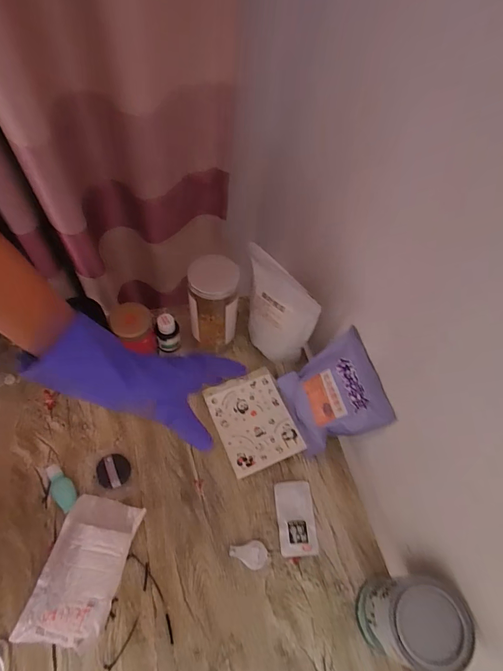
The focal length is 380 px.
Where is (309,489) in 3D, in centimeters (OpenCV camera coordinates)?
(9.5, 25.5, 61.4)

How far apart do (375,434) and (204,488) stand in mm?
600

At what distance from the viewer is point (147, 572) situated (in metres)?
0.525

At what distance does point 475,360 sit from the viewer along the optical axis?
0.901m

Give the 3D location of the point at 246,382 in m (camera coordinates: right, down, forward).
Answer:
(-0.009, 0.089, 0.700)

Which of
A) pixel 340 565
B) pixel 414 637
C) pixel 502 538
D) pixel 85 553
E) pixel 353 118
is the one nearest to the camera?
pixel 414 637

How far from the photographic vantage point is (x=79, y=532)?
50.1 centimetres

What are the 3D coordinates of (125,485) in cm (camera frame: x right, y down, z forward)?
(-20.2, 24.0, 58.6)

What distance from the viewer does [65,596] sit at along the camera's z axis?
0.464 m

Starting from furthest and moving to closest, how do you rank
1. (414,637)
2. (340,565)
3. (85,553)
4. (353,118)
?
(353,118)
(340,565)
(85,553)
(414,637)

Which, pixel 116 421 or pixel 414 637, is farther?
pixel 116 421

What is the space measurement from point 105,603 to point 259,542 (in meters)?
0.225

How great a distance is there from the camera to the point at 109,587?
48.5cm

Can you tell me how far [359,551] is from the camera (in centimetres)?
57.6

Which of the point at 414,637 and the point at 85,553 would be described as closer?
the point at 414,637

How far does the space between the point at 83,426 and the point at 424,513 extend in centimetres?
86.1

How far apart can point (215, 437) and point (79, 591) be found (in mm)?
288

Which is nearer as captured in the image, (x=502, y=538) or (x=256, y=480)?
(x=256, y=480)

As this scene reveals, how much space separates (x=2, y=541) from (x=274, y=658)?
1.420 feet

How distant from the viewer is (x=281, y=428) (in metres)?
0.663

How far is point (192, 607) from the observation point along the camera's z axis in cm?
51.3

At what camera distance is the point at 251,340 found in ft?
2.401

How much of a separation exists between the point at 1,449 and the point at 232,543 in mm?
410
